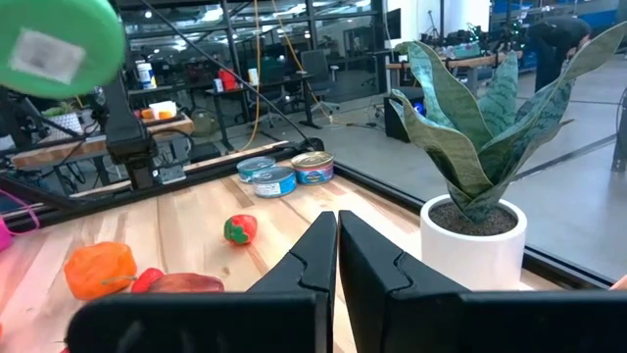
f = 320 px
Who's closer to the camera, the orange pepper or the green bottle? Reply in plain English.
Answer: The green bottle, it seems.
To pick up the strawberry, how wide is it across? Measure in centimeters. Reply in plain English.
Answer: I'd put it at 4.6 cm.
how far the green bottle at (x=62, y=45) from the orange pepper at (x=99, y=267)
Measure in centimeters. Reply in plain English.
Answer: That's roughly 29.7 cm.
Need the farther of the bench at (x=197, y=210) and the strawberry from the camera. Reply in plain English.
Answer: That would be the bench.
